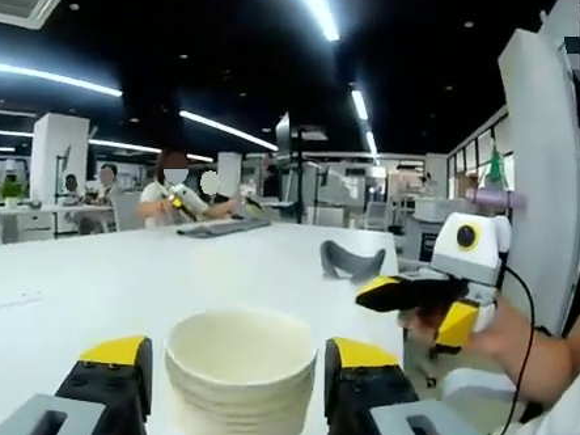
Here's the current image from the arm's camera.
How far from the camera would you say the white worktop @ (24, 305) is? Report lengths in cm. Answer: 28.2
Estimate the distance between the camera and the point at (45, 64). Report lengths in cm. Answer: 198.1
How much is the distance from the point at (45, 64) to the white worktop @ (24, 305)? Report lengths in cm. Answer: 363.1
quick check: the point at (73, 8) or the point at (237, 398) closer to cam? Answer: point at (237, 398)
